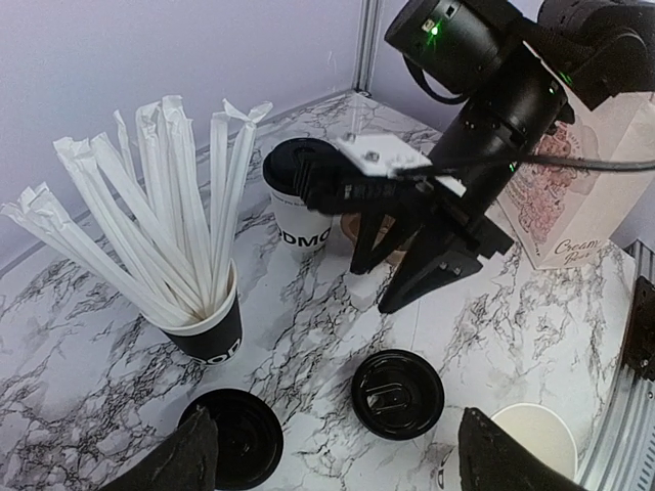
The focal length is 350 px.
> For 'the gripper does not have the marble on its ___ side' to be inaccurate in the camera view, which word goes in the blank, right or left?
Left.
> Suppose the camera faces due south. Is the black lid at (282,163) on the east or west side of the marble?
West.
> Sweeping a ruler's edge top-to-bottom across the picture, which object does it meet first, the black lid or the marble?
The black lid.
